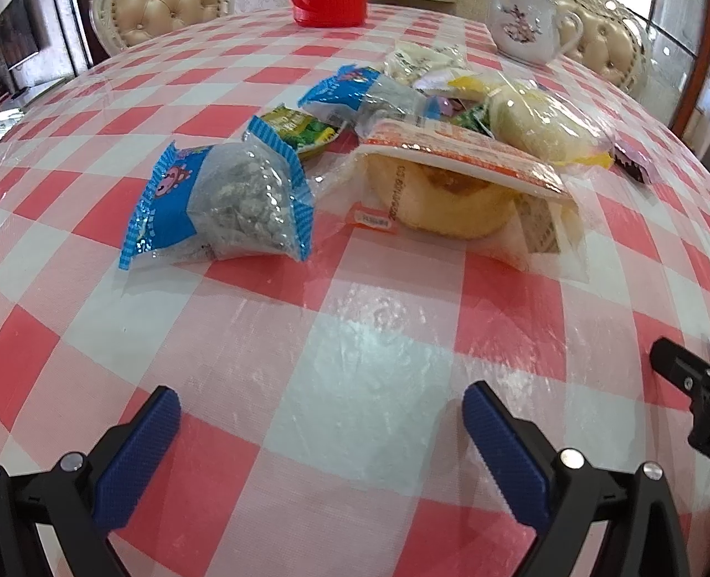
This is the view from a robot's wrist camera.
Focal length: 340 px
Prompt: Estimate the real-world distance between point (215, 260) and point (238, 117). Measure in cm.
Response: Approx. 15.5 centimetres.

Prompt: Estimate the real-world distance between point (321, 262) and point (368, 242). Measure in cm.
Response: Approx. 2.5 centimetres.

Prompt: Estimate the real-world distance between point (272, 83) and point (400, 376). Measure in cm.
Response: Approx. 29.8 centimetres.

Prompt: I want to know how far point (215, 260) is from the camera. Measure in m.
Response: Approx. 0.149 metres.

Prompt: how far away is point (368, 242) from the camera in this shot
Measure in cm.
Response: Approx. 16.1 centimetres.

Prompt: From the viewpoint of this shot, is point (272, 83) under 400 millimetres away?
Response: Yes.

